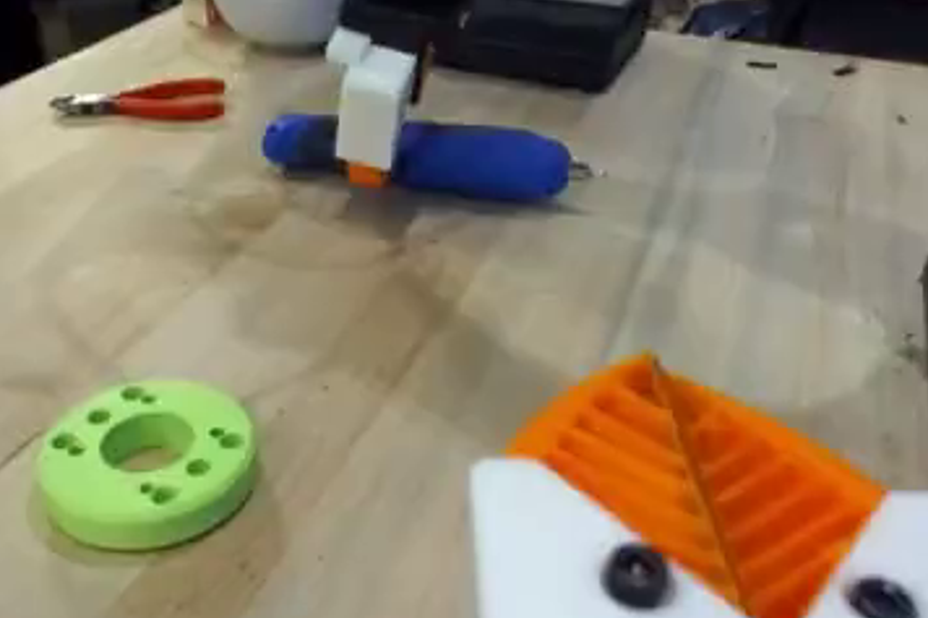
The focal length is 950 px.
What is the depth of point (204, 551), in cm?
37.3
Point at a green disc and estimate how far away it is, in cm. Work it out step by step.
Position in the image: (147, 455)
Edge pixels: (37, 465), (254, 465)
Apparent span = 254 - 37 = 217 px
Physical span ≈ 8.6 cm
Distance from the camera = focal length * physical span / apparent span = 950 * 8.6 / 217 = 37.6 cm
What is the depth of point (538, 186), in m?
0.600
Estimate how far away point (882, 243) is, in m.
0.589
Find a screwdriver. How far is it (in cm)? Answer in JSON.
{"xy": [480, 162], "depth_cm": 59.9}
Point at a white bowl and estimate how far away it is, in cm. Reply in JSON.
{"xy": [280, 11], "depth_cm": 81.6}
